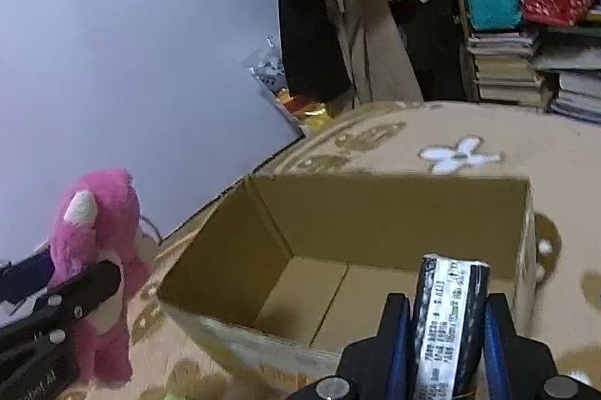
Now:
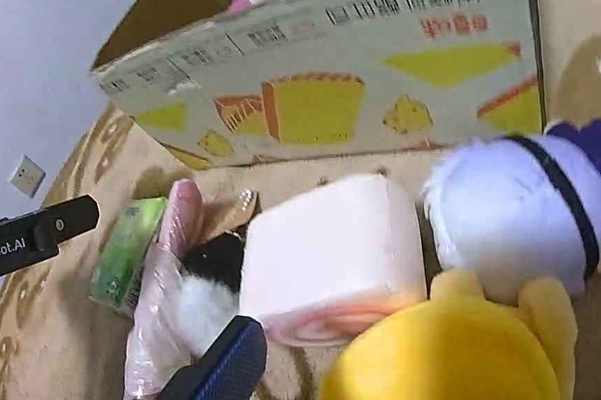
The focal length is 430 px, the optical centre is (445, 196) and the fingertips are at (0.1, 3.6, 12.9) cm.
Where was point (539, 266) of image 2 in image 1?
out of view
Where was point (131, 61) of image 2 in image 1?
[195, 319]
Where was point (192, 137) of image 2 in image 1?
[235, 365]
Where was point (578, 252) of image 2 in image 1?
out of view
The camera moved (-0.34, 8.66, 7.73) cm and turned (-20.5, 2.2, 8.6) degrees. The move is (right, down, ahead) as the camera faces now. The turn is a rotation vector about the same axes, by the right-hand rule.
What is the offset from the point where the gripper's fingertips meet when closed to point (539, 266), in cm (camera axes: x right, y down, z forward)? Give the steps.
Match in image 1: out of view, so can't triangulate
Depth ≈ 14.8 cm
Right of the camera = (x - centre x) × depth / focal length = (539 - 445) × 14.8 / 430 = 3.2 cm
Down from the camera = (y - centre y) × depth / focal length = (266 - 196) × 14.8 / 430 = 2.4 cm
From the fingertips = (right, down, depth) - fingertips = (3.2, 2.4, 14.8) - (0.1, 3.6, 12.9) = (3.1, -1.2, 1.9) cm
Between the fingers? no
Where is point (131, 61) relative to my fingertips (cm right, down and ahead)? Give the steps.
Match in image 1: (195, 319)
Lens distortion: too large to triangulate
Depth ≈ 16.9 cm
Right of the camera ≈ -16.2 cm
Down from the camera ≈ -7.0 cm
From the fingertips = (right, down, depth) - fingertips = (-16.2, -7.0, 16.9) - (0.1, 3.6, 12.9) = (-16.3, -10.6, 4.0) cm
Between the fingers? no
